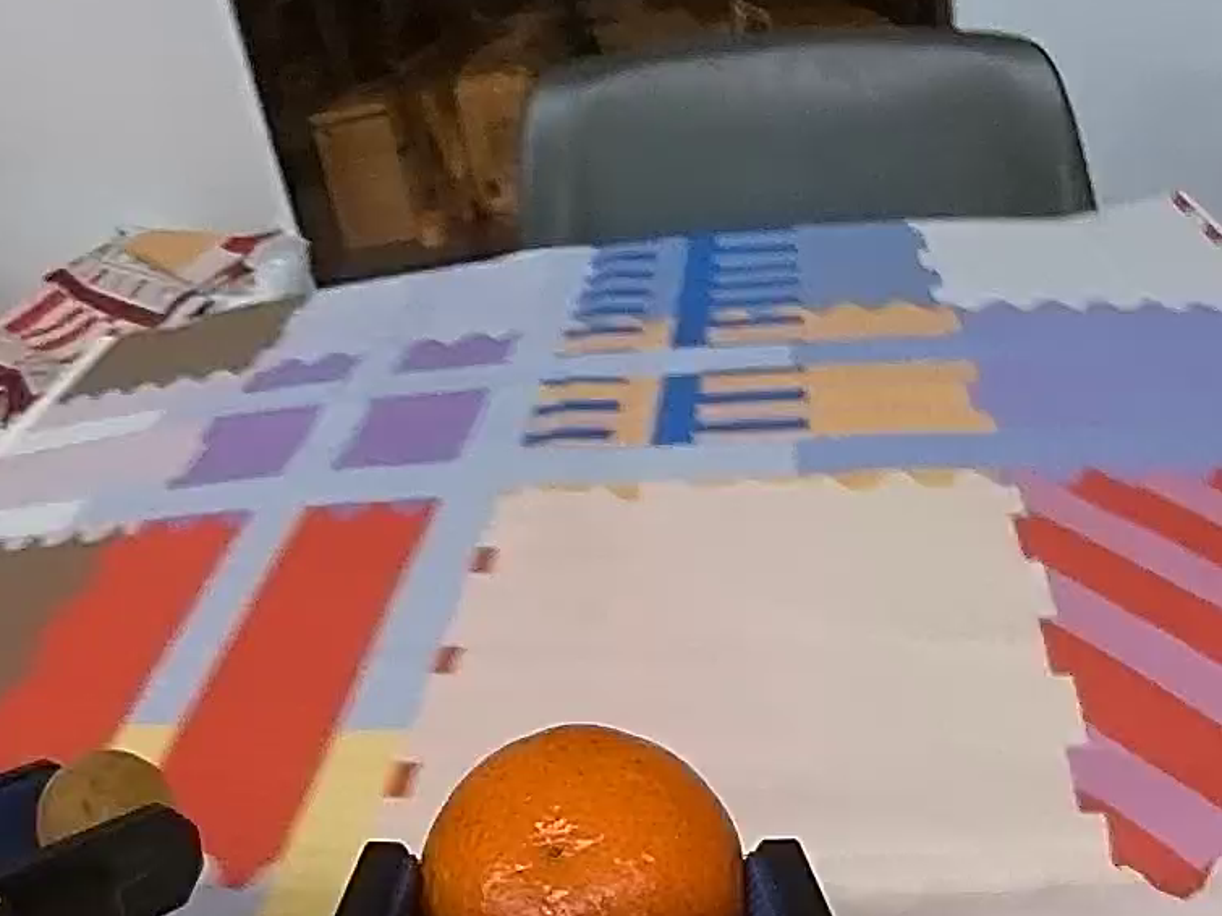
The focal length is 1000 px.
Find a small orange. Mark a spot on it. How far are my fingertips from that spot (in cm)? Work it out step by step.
Where the fingertips would meet: at (589, 876), depth ≈ 12.9 cm
Small orange: at (578, 861), depth ≈ 10.6 cm
Ahead = object depth − fingertip depth = 10.6 − 12.9 = -2.3 cm
Right of the fingertips ≈ -0.1 cm
Down from the fingertips ≈ -0.8 cm
Straight-line distance = √(ahead² + right² + down²) = √((-2.3)² + (-0.1)² + (-0.8)²) = 2.4 cm
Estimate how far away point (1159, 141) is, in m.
0.87
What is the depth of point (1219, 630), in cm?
25.9
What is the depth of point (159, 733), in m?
0.31
